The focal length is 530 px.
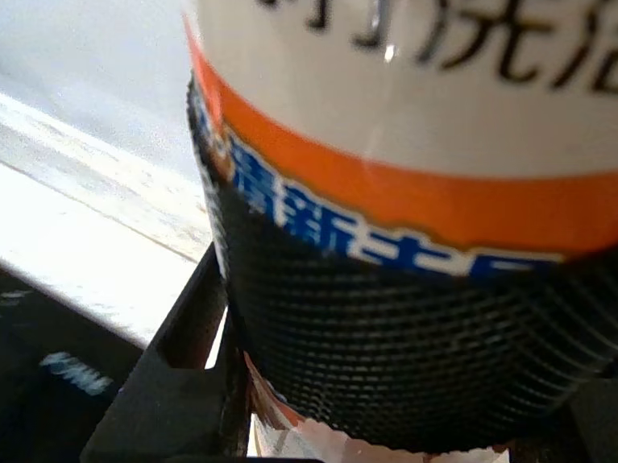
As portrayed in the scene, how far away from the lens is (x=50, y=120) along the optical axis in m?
0.31

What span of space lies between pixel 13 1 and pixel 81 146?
3.16 inches

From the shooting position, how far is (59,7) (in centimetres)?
25.7

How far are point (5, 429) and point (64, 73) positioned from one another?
0.18m

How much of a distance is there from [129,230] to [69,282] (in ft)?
0.14

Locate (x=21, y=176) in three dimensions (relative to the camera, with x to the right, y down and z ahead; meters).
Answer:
(-0.185, -0.035, 0.342)

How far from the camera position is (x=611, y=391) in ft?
0.27

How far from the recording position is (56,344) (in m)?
0.27

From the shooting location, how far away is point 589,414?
79mm

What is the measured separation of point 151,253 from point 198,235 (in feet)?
0.09

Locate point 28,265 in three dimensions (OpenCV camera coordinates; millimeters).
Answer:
(-159, 19, 300)

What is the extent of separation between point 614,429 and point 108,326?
25.0 centimetres

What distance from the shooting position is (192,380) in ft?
0.28

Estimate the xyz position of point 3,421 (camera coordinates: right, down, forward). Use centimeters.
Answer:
(-14.4, 9.0, 24.9)

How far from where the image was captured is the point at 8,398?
0.25 metres

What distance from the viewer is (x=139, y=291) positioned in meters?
0.28

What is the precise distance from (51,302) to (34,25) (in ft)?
0.47

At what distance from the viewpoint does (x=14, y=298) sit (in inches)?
11.27
